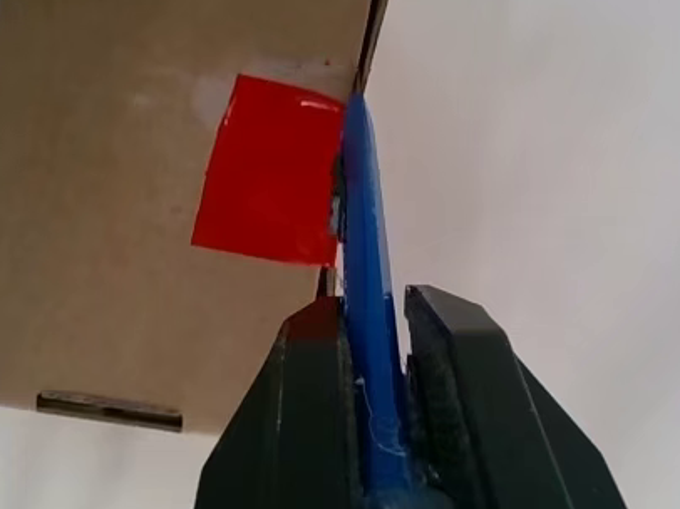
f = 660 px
distance from camera to the spot at column 218, row 464? Measure in millimeters. Answer in JSON. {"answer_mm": 64}
Do you have the blue cutter in sight? Answer in JSON. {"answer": true}
Is it the case that the spot at column 575, row 454 lies farther from the camera than the spot at column 370, row 268? Answer in JSON. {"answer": false}
